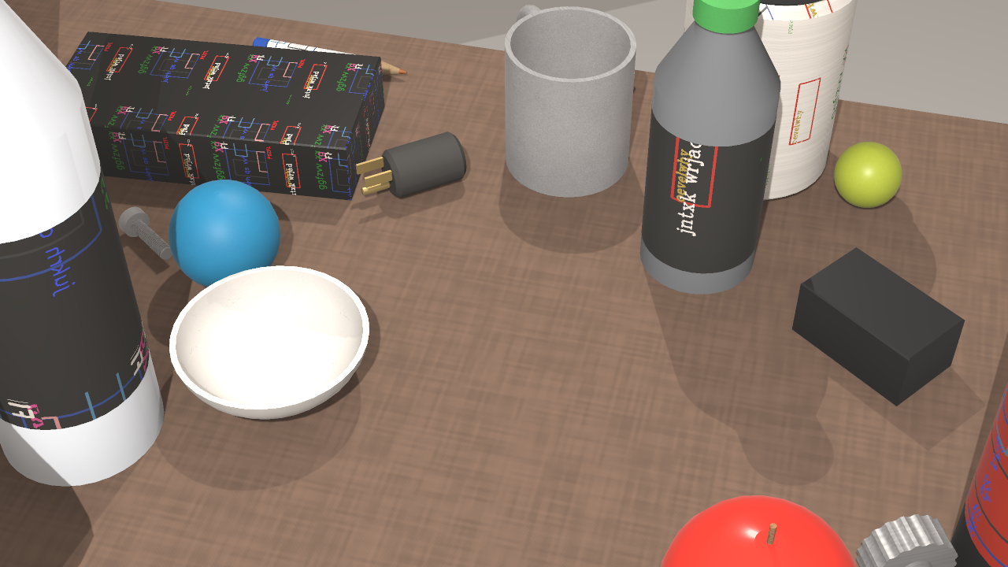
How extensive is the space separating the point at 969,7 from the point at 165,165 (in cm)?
163.8

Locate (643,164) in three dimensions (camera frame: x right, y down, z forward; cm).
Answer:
(8.0, -6.8, 81.8)

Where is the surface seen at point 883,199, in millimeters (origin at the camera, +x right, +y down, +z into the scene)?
(206, -45, 773)

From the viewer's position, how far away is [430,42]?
0.906m

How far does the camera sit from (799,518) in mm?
552

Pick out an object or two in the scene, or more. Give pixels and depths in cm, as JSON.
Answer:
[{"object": "bolt", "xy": [142, 229], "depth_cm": 76.4}, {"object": "box", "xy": [229, 113], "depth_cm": 79.4}]

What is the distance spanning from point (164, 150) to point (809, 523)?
16.65 inches

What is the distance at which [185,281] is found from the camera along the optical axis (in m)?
0.751

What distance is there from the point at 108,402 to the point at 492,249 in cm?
22.9

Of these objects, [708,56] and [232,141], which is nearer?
[708,56]

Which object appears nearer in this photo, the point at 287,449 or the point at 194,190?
the point at 287,449

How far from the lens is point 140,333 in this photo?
2.103 ft

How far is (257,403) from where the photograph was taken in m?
0.684

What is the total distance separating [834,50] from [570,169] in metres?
0.154

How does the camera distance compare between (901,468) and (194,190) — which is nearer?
(901,468)

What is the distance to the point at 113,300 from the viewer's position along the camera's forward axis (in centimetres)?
60.6

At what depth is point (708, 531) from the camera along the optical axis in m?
0.551

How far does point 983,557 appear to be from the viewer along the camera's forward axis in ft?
1.885
